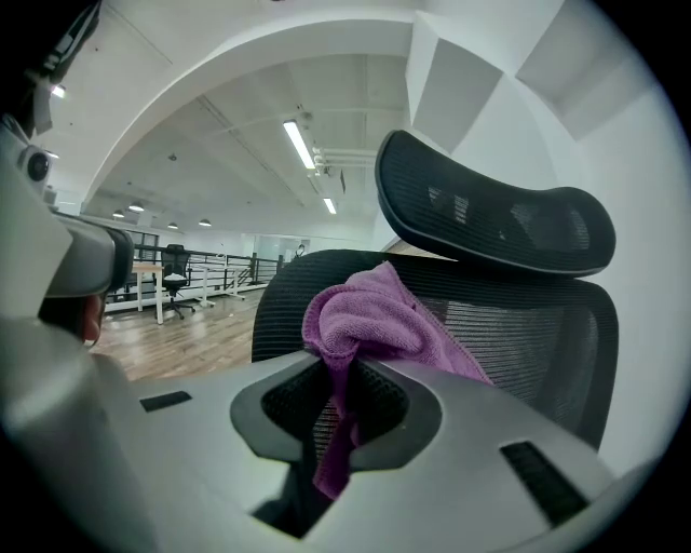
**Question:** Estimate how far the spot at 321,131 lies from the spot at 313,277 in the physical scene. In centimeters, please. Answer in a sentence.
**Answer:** A straight line from the spot at 313,277 to the spot at 321,131 would be 314.1 centimeters long.

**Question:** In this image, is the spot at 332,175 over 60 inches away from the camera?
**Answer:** Yes.

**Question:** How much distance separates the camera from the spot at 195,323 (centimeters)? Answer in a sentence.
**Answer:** The z-distance from the camera to the spot at 195,323 is 179.9 centimeters.

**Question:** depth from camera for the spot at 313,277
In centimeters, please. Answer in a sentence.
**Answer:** The distance from the camera to the spot at 313,277 is 13.3 centimeters.

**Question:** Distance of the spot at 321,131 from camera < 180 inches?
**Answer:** Yes.

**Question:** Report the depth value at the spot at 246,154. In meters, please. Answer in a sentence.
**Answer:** The distance from the camera to the spot at 246,154 is 2.719 meters.

